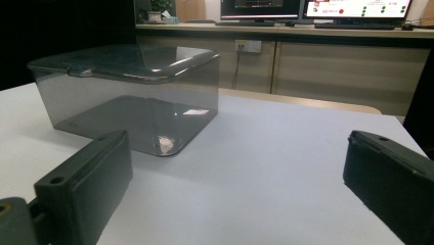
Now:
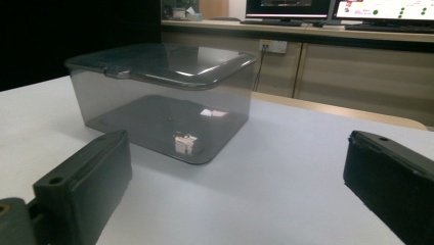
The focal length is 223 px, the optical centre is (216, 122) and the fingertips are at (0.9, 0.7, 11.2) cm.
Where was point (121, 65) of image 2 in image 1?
[84, 65]
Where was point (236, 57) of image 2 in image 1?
[202, 53]
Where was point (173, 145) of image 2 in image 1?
[142, 141]
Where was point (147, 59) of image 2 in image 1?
[112, 58]
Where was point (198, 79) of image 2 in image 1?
[160, 73]
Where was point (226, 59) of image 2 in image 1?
[192, 55]
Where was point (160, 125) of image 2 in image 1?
[128, 121]
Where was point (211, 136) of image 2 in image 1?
[179, 129]
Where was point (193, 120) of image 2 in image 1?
[163, 117]
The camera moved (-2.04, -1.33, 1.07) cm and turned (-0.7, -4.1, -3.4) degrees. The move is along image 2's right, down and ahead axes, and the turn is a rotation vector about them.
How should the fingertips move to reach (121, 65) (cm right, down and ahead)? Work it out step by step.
In image 1: (84, 65)
Lens distortion: small
Without the rotation = (84, 65) rotated by (0.7, 4.1, 3.4) degrees = (108, 57)
Disparity in x = 108 - 121 = -13 px
Pixels from centre = 108 - 216 = -108 px
Depth = (focal length × move right - pixels from centre × move ahead) / disparity = (223 × (-2.04) - (-108) × 1.07) / (-13) = (-454.92 - (-115.56)) / (-13) = -339.36 / (-13) = 26.1 cm
Right of the camera = (x - centre x) × depth / focal length = (121 - 216) × 26.1 / 223 = -11.1 cm
Down from the camera = (y - centre y) × depth / focal length = (65 - 122) × 26.1 / 223 = -6.7 cm
From the fingertips = (right, down, depth) - fingertips = (-11.1, -6.7, 26.1) - (0.9, 0.7, 11.2) = (-12.0, -7.4, 14.9) cm
If I closed now, would that point be between the fingertips? no
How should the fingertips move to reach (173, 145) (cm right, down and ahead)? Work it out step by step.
In image 1: (142, 141)
Lens distortion: small
Without the rotation = (142, 141) rotated by (0.7, 4.1, 3.4) degrees = (158, 134)
Disparity in x = 158 - 173 = -15 px
Pixels from centre = 158 - 216 = -58 px
Depth = (focal length × move right - pixels from centre × move ahead) / disparity = (223 × (-2.04) - (-58) × 1.07) / (-15) = (-454.92 - (-62.06)) / (-15) = -392.86 / (-15) = 26.2 cm
Right of the camera = (x - centre x) × depth / focal length = (173 - 216) × 26.2 / 223 = -5.1 cm
Down from the camera = (y - centre y) × depth / focal length = (145 - 122) × 26.2 / 223 = 2.7 cm
From the fingertips = (right, down, depth) - fingertips = (-5.1, 2.7, 26.2) - (0.9, 0.7, 11.2) = (-6.0, 2.0, 15.0) cm
If I closed now, would that point be between the fingertips? no
